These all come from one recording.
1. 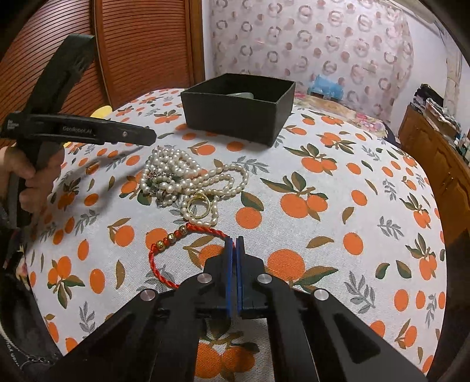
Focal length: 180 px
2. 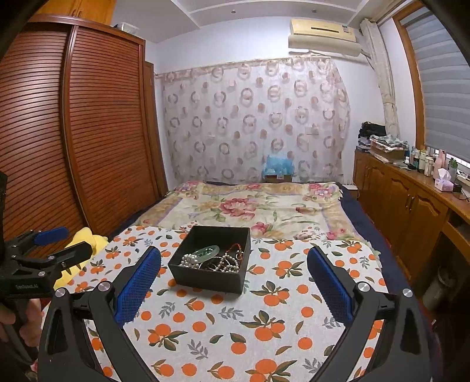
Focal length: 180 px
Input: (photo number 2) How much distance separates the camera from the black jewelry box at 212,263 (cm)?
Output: 33.7 centimeters
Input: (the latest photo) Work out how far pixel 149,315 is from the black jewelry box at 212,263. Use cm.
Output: 16.1 centimeters
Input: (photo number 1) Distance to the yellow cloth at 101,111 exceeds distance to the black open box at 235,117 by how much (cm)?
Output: 31.6 centimeters
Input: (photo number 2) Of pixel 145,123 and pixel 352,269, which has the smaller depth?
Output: Pixel 352,269
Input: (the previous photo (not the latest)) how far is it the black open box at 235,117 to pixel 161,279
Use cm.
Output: 18.4 centimeters
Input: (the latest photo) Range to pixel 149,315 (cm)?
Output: 24.1 centimeters
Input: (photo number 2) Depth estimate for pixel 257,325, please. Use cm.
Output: 22.2 centimeters
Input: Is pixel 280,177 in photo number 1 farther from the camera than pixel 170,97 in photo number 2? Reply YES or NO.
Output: NO
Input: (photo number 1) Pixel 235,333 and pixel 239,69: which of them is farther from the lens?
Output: Pixel 239,69
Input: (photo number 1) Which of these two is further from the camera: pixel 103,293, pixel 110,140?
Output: Pixel 110,140
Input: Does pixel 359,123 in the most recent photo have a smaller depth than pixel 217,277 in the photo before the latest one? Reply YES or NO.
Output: NO
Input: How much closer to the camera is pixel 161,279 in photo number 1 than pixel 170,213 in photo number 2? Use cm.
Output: 102.5 centimeters
